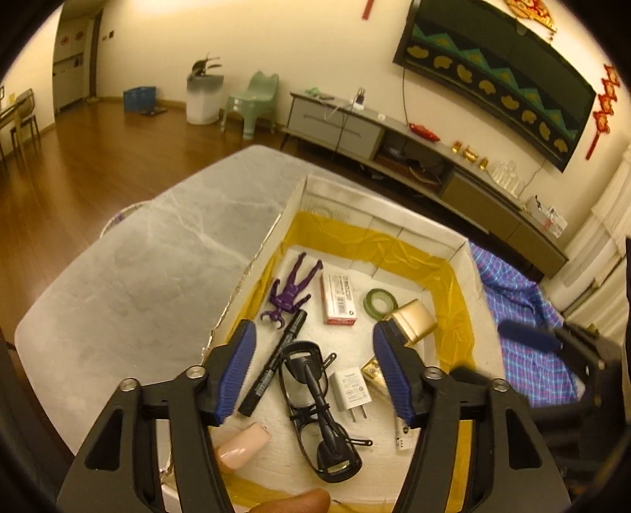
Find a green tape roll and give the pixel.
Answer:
[381, 302]

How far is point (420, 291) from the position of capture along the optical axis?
33.3 centimetres

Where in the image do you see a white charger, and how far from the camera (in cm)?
(353, 391), 21.2 cm

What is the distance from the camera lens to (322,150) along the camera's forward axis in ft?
5.656

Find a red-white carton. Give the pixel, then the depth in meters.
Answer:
(339, 300), 0.289 meters

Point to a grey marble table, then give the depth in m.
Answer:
[138,276], 0.257 m

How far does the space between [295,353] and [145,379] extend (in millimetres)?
161

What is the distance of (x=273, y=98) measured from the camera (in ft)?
5.093

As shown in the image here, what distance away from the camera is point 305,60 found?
133.9 cm

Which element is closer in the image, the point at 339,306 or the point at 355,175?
the point at 339,306

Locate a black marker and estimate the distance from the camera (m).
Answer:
(265, 375), 0.215 m

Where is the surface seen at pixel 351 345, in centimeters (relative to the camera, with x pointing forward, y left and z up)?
(26.9, -4.6, -9.7)

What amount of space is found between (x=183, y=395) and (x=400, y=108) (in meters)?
1.810

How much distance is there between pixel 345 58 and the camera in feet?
4.069

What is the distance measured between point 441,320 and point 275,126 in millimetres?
1969

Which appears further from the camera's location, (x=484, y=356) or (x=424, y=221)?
(x=424, y=221)

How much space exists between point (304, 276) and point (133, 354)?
0.763ft

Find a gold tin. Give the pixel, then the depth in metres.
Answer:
[414,322], 0.252 metres

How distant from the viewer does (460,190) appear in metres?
1.219

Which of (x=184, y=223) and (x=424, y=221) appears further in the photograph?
(x=184, y=223)

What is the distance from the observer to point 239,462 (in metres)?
0.134

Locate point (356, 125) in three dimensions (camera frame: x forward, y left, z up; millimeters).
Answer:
(1271, -263, 812)

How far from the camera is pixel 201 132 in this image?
64.72 inches
